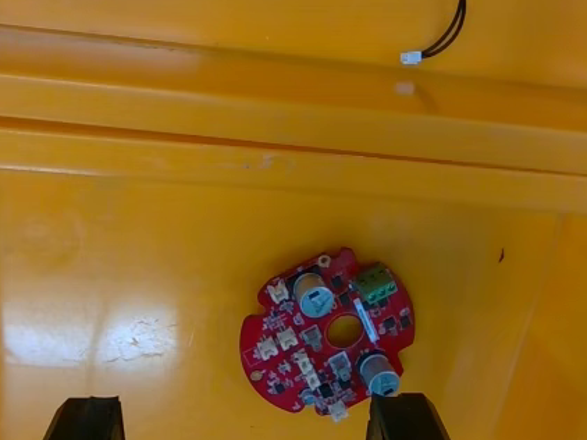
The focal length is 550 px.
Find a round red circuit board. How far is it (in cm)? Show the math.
Location: (315, 333)
Edges: (255, 386), (398, 280)
Span in pixels = √((398 - 255)² + (386 - 280)²) = 178 px
Actual span ≈ 9.0 cm
Distance = focal length × actual span / span in pixels = 550 × 9.0 / 178 = 27.8 cm
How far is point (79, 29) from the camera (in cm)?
23.2
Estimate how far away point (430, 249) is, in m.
0.271
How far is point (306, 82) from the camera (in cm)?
20.8
